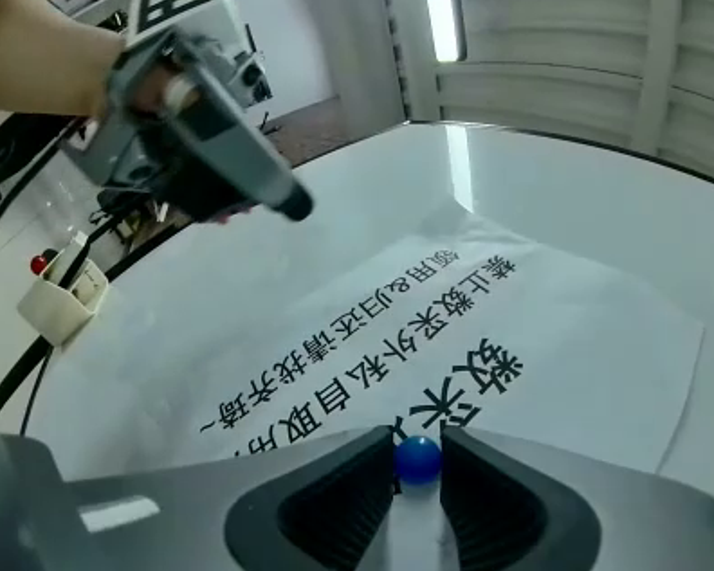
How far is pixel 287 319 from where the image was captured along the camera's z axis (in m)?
0.183

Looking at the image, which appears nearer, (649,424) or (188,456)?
(649,424)

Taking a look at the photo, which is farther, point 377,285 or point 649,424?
point 377,285

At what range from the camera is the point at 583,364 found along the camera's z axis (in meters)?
0.091

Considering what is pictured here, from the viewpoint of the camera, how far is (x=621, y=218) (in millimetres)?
150

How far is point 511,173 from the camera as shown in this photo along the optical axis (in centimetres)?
25.3

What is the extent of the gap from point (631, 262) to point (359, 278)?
0.612ft

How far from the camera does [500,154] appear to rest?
30.6cm

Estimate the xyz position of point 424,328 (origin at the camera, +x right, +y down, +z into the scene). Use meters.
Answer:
(0.035, 0.023, 0.140)

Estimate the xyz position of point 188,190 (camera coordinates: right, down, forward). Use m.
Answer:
(-0.120, -0.066, 0.180)

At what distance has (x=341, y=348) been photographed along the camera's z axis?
0.490ft

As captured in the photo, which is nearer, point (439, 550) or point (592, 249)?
point (439, 550)

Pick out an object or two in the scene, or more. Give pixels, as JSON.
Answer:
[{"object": "small blue magnet", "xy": [415, 463]}]

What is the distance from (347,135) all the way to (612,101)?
231.3 centimetres

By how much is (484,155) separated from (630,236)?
22.8 cm

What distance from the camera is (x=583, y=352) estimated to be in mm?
95

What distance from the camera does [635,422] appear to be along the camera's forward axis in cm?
6.3

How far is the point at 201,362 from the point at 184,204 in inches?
4.43
